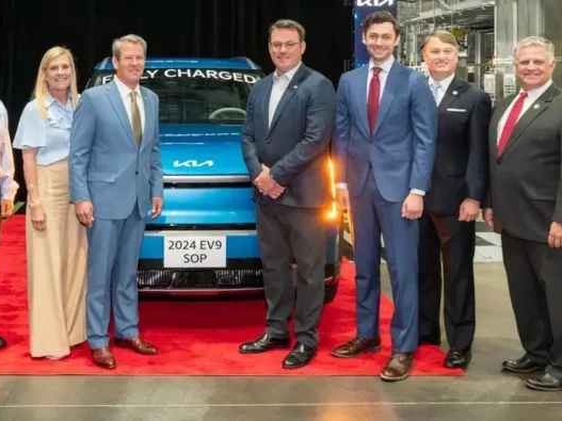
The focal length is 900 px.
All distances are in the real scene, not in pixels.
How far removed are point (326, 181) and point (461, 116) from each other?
2.19 ft

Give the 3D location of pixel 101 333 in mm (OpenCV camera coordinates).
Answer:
(-832, 570, 4128)

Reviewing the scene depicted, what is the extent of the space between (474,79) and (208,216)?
817 inches

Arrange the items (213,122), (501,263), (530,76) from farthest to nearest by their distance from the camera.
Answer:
(501,263)
(213,122)
(530,76)

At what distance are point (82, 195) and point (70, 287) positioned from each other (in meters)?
0.54

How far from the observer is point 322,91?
4.08 meters

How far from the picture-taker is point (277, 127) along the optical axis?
13.6 ft

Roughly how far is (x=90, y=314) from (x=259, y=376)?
85cm

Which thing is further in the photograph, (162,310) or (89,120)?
(162,310)

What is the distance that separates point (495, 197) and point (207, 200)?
52.9 inches

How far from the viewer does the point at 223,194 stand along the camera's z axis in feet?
14.4

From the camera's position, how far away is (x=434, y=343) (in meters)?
4.60

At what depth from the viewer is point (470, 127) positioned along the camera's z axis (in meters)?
4.11

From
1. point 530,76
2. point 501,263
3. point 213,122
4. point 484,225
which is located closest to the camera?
point 530,76

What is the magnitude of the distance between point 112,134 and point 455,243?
1.65 metres

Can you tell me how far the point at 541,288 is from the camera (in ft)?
13.4

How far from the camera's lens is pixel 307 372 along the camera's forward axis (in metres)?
4.06

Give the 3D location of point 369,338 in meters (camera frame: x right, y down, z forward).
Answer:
(0.42, 0.61, 4.34)

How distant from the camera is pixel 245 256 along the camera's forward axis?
4.36 meters

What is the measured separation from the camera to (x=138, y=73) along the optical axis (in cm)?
406

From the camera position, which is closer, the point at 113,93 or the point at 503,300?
the point at 113,93

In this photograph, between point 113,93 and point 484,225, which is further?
point 484,225

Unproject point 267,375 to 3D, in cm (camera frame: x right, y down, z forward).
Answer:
(-6, 74, 401)
